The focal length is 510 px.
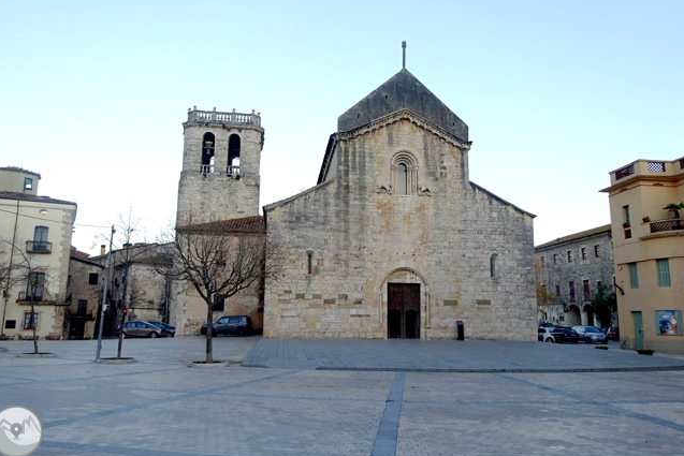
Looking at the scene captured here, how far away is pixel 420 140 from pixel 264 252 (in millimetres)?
11325

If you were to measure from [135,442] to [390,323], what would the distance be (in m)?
22.7

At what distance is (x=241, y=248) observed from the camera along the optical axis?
24.4m

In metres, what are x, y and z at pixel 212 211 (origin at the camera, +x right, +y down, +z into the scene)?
(-10.54, -1.31, 41.61)

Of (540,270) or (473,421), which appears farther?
(540,270)

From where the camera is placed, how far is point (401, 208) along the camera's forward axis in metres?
29.4

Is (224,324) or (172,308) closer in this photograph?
(224,324)

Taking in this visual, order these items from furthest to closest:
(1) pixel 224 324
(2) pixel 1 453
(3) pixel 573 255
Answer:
(3) pixel 573 255 → (1) pixel 224 324 → (2) pixel 1 453

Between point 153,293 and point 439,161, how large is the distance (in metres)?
34.5

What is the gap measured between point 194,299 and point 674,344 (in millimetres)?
27280

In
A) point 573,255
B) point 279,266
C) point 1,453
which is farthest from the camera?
point 573,255

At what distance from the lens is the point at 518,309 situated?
2906 cm

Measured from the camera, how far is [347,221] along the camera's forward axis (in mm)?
28643

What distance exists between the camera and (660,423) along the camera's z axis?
875 centimetres

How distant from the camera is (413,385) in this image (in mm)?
12847

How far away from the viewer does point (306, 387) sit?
39.7 feet

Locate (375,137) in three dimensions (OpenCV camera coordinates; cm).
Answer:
(195, -528, 3005)

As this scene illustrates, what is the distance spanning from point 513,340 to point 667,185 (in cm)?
1151

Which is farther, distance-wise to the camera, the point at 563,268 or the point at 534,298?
the point at 563,268

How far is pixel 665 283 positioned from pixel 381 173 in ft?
50.6

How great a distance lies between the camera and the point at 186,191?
41.6m

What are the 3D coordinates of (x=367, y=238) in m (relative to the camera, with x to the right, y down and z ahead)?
(1.44, 0.60, 28.67)

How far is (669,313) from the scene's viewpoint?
2490 cm
